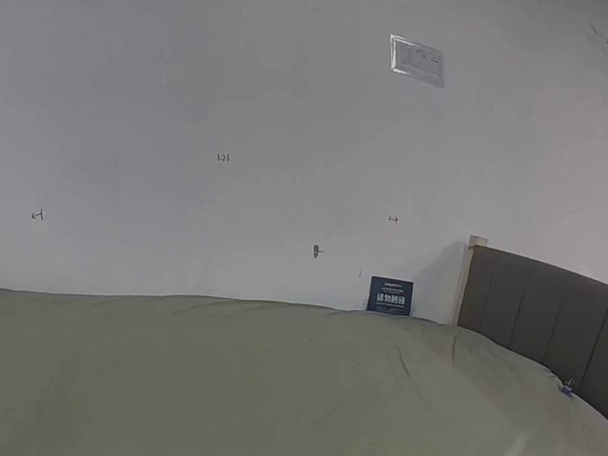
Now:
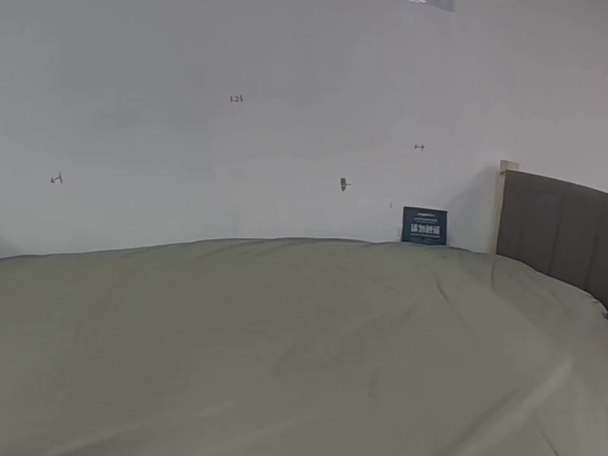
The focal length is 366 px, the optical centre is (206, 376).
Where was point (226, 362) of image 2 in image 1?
[195, 432]
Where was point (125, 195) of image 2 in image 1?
[102, 241]
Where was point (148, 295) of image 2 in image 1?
[119, 351]
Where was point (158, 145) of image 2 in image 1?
[141, 195]
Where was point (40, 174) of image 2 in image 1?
[22, 208]
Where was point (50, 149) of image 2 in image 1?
[34, 184]
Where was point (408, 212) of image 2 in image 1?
[375, 281]
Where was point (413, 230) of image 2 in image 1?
[379, 299]
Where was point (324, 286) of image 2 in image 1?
[291, 356]
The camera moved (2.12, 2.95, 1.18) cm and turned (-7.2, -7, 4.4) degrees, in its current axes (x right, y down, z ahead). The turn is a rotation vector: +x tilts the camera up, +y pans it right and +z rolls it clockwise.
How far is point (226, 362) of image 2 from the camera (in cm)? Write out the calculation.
Same point in image 1: (195, 432)
Lens distortion: small
Without the rotation = (195, 432) rotated by (7.2, 7, -4.4) degrees = (242, 385)
Disparity in y = 385 − 362 = 23 px
Pixels from centre = 385 − 376 = 9 px
Depth = (focal length × move down − pixels from centre × move ahead) / disparity = (366 × 2.95 − 9 × 1.18) / 23 = (1079.7 − 10.62) / 23 = 1069.08 / 23 = 46.5 cm
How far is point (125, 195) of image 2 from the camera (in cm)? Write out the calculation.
Same point in image 1: (102, 241)
Lens distortion: too large to triangulate
Estimated depth ≈ 113.0 cm
